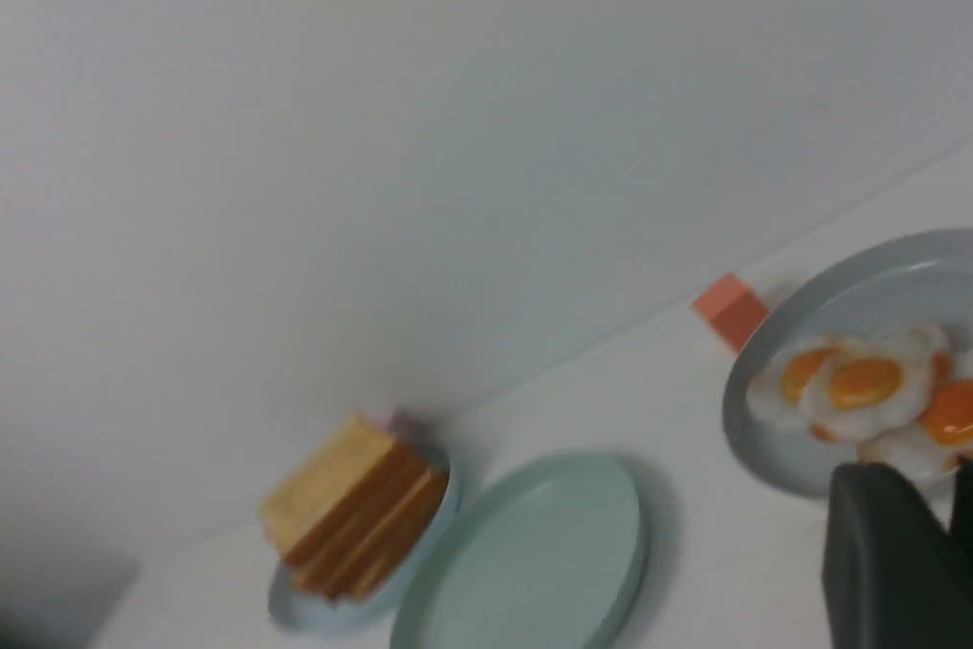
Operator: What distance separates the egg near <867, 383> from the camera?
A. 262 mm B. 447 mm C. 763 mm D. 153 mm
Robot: B
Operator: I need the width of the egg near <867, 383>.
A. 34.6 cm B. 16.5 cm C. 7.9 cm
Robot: C
